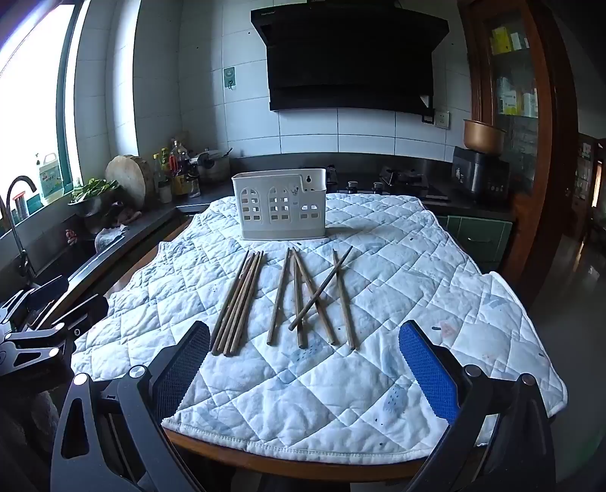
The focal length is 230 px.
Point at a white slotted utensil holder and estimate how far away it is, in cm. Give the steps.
Location: (279, 204)
Edge pixels: (237, 207), (325, 203)
Size in the image = sqrt((325 - 237)^2 + (207 - 203)^2) = 88 px
Physical size: about 18.8 cm
Distance from the camera = focal length * physical size / size in the image = 230 * 18.8 / 88 = 49.1 cm
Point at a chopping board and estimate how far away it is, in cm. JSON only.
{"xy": [127, 178], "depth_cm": 80.2}
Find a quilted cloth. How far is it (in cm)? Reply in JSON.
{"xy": [398, 303], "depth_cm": 31.9}
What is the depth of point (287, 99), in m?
1.034
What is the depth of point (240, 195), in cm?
46.7
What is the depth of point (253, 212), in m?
0.484
